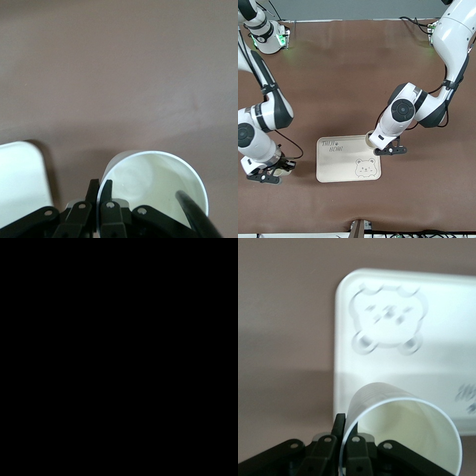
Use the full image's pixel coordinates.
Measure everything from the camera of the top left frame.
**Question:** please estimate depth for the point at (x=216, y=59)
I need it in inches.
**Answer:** 10.8 inches

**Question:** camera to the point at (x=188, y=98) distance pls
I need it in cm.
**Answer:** 27.4 centimeters

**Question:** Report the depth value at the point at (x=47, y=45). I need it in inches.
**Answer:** 11.1 inches

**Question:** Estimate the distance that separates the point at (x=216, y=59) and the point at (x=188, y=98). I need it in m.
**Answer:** 0.067 meters

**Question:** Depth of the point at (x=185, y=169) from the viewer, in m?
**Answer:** 0.145 meters

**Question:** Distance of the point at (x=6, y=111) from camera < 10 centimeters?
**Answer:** No

